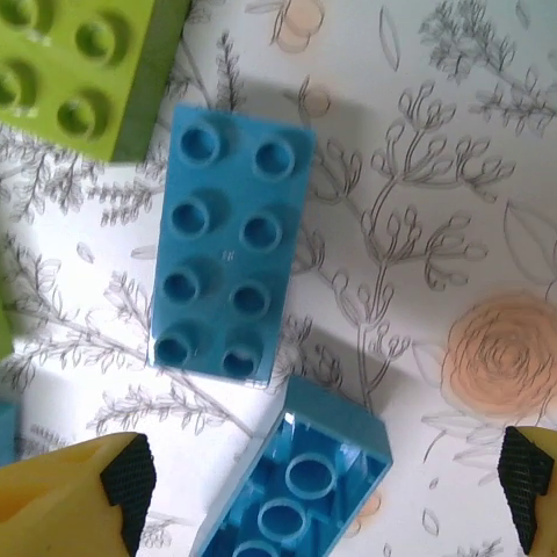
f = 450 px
Q: Distance from the upside-down blue lego at (x=295, y=476) to the stud-up blue lego at (x=225, y=244), in mm? Tell me briefly.
A: About 65 millimeters apart.
Q: How wide is the stud-up blue lego at (x=225, y=244) from the gripper's point of view, in mm? Tell me briefly.
A: Something like 31 millimeters.
Q: longest dimension the stud-up blue lego at (x=225, y=244)
Use mm. Tell me briefly.
A: Around 61 millimeters long.
Q: Need depth of the upside-down blue lego at (x=295, y=476) from the camera. Use mm. Tell me briefly.
A: Depth: 121 millimeters.
Q: Estimate the camera's range to the stud-up blue lego at (x=225, y=244). Use mm. Tell me briefly.
A: 104 millimeters.
